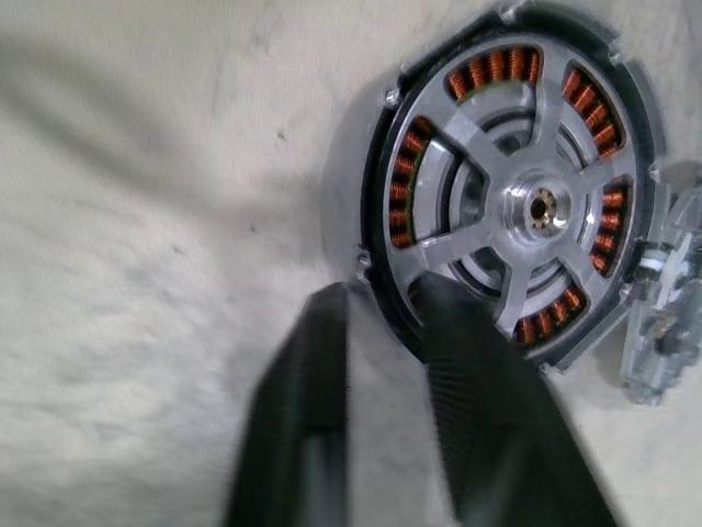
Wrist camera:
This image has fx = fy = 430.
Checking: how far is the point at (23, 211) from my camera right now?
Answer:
99mm
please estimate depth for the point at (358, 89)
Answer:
122mm
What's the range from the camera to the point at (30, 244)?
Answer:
100mm
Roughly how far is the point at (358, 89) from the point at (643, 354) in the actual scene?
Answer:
140mm
